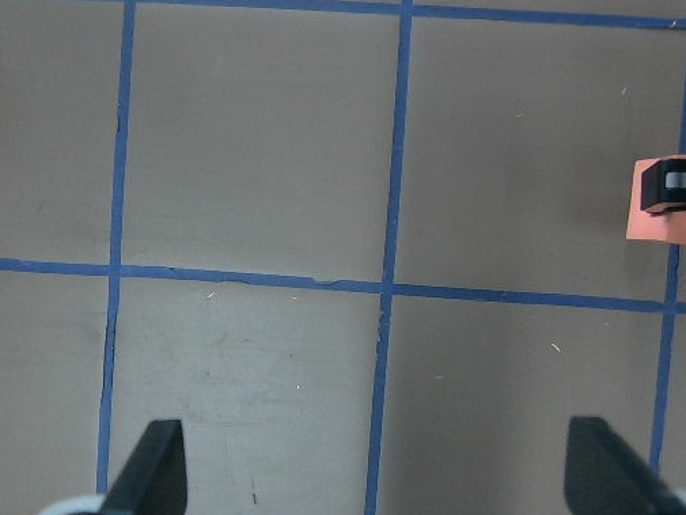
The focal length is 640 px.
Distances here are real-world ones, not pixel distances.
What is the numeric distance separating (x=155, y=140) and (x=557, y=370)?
39.9 cm

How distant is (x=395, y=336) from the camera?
0.547 meters

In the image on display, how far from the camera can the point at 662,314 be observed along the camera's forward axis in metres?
0.542

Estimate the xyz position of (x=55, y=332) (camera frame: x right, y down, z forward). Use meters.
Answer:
(-0.255, 0.066, 0.554)

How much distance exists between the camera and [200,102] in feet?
1.811

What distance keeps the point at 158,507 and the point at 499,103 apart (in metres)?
0.492

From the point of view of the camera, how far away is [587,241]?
21.43 inches

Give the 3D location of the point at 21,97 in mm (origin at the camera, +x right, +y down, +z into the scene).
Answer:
(-283, -141, 556)

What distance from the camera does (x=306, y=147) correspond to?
0.550 meters

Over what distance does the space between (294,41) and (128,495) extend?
19.55 inches

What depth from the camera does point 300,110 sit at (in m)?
0.550

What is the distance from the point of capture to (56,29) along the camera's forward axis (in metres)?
0.555

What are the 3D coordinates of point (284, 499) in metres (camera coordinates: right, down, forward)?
(-0.051, 0.212, 0.549)

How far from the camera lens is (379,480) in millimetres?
547

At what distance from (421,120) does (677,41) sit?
8.76 inches

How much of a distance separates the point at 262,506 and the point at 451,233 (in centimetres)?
28.9

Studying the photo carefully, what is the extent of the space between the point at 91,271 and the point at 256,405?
187 mm

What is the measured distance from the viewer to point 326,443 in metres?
0.548
